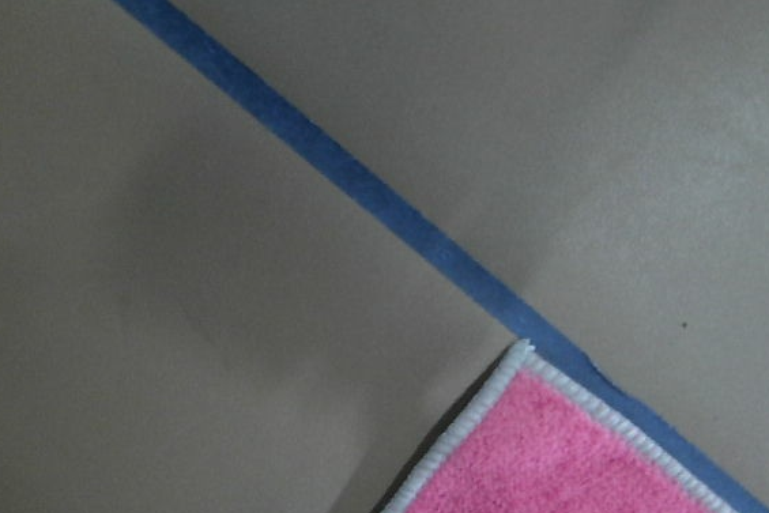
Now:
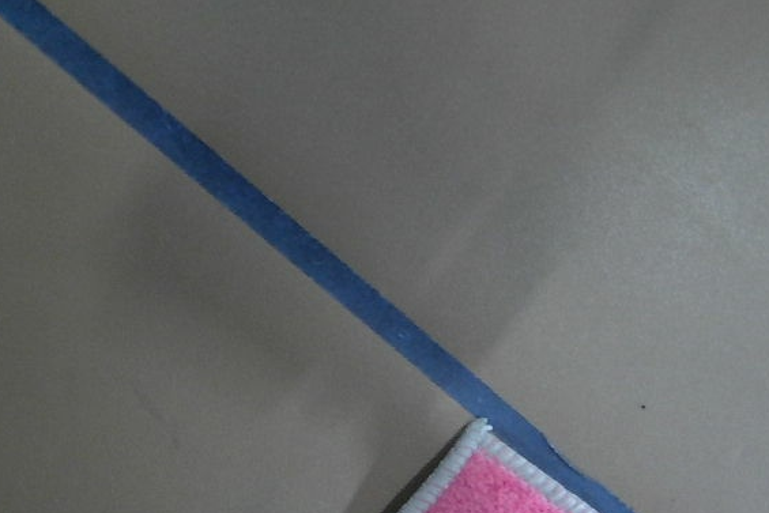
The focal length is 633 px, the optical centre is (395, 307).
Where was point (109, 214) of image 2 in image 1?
[154, 138]
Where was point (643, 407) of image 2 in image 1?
[684, 325]
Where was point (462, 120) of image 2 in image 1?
[499, 38]
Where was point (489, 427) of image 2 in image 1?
[532, 347]
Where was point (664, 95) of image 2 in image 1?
[700, 11]
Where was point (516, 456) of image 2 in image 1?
[559, 375]
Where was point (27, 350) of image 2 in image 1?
[78, 275]
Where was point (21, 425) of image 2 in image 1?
[73, 349]
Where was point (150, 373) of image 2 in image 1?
[198, 296]
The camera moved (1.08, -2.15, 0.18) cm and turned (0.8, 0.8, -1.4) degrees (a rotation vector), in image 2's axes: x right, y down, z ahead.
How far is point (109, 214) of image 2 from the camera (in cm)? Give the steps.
Same point in image 1: (154, 138)
Lens distortion: small
Corrected for the turn = (154, 138) rotated by (-0.8, -0.8, 1.4) degrees = (149, 141)
Parallax in y = 141 - 214 = -73 px
Pixels from centre = 141 - 307 = -166 px
Depth = (focal length · move down - pixels from centre · move ahead) / parallax = (633 · (-2.15) - (-166) · 0.18) / (-73) = (-1360.95 - (-29.88)) / (-73) = -1331.07 / (-73) = 18.2 cm
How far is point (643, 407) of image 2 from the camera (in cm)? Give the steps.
Same point in image 1: (684, 325)
Lens distortion: small
Corrected for the turn = (684, 325) rotated by (-0.8, -0.8, 1.4) degrees = (673, 341)
Parallax in y = 341 - 407 = -66 px
Pixels from centre = 341 - 307 = 34 px
Depth = (focal length · move down - pixels from centre · move ahead) / parallax = (633 · (-2.15) - 34 · 0.18) / (-66) = (-1360.95 - 6.12) / (-66) = -1367.07 / (-66) = 20.7 cm
